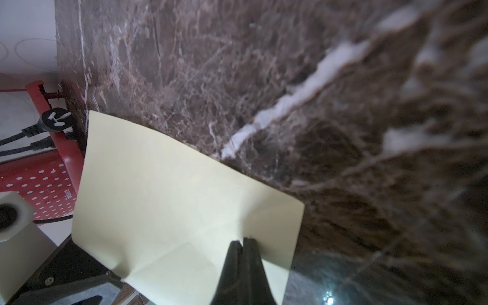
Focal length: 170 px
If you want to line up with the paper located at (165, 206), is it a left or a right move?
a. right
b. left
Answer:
b. left
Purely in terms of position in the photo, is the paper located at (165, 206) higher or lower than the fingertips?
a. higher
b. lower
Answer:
a. higher
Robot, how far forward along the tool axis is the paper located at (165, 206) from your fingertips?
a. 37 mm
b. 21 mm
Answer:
a. 37 mm
